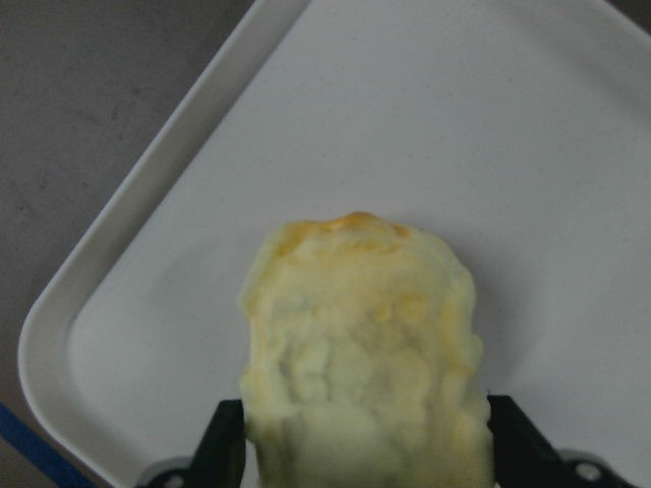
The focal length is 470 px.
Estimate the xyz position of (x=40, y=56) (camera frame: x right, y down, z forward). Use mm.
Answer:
(-102, -67, 167)

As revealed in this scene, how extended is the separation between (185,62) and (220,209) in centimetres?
5.2

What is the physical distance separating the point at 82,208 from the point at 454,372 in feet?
0.450

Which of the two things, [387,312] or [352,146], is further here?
[352,146]

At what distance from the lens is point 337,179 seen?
6.37 inches

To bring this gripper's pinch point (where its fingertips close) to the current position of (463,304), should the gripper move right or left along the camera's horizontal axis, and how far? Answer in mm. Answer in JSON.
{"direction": "right", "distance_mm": 25}

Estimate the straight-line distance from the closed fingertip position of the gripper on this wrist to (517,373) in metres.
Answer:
0.055

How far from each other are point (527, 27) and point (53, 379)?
0.203 metres

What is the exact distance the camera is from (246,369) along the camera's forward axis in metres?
0.135

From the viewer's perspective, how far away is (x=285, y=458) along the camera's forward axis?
0.124 metres

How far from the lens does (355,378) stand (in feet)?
0.407

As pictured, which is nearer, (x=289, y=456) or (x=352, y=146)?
(x=289, y=456)

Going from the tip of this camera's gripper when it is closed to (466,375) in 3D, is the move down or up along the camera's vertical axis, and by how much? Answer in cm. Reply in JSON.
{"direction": "up", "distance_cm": 2.2}

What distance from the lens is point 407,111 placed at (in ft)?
0.521

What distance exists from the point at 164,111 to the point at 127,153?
0.065ft

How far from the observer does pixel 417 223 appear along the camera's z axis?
16.1cm

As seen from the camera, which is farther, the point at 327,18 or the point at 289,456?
the point at 327,18

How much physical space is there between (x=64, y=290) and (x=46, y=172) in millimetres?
43

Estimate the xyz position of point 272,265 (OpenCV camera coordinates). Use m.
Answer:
(-0.016, 0.006, 0.135)

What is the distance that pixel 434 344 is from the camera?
125mm

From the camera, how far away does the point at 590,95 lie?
155mm

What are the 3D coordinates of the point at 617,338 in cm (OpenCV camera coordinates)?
(9.8, 3.2, 15.9)

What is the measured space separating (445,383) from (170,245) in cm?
10.3

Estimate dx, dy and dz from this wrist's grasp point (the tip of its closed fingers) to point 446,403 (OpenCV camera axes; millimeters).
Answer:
(19, -16, -36)

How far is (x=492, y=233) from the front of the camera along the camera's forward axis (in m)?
0.160
